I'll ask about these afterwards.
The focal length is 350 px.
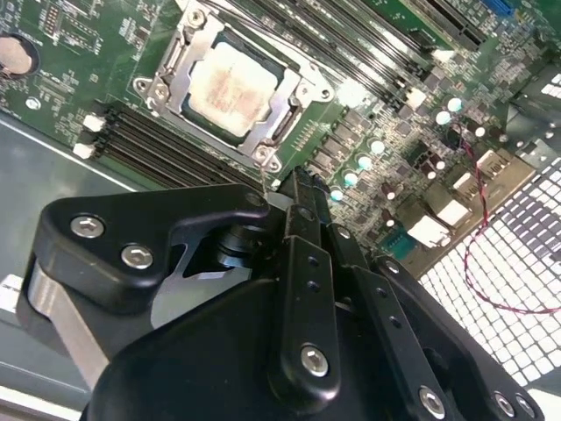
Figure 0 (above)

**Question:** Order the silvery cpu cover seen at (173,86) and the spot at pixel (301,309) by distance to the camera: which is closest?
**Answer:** the spot at pixel (301,309)

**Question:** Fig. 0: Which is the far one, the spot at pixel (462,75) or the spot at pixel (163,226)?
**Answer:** the spot at pixel (462,75)

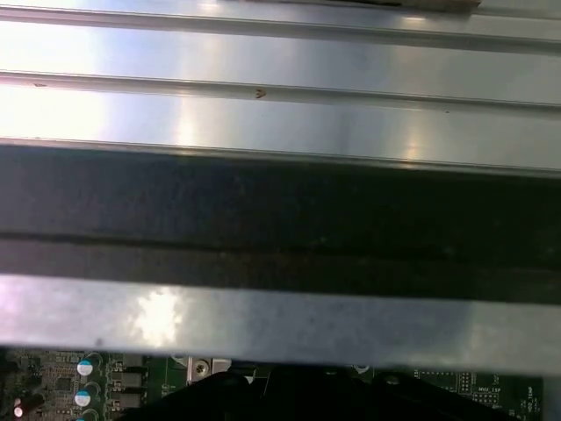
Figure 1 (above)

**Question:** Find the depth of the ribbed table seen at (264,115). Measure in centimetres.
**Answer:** 21.4 centimeters

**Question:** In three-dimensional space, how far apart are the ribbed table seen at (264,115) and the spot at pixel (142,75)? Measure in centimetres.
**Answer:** 7.7 centimeters

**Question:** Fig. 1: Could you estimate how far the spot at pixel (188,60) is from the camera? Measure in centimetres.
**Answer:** 21.1 centimeters

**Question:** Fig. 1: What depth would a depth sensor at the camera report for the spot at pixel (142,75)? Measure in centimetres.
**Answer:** 21.0 centimeters

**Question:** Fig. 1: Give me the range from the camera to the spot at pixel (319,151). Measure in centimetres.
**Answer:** 21.4 centimeters

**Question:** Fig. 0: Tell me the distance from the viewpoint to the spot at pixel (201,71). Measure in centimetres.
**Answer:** 19.3 centimeters

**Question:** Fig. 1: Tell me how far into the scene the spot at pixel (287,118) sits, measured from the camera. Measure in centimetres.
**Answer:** 21.4 centimeters

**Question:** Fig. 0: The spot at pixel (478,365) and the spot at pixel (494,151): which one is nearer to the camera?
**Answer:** the spot at pixel (478,365)

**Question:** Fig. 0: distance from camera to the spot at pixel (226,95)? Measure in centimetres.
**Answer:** 19.9 centimeters

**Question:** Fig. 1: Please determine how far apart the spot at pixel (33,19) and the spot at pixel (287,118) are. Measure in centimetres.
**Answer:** 16.5 centimeters

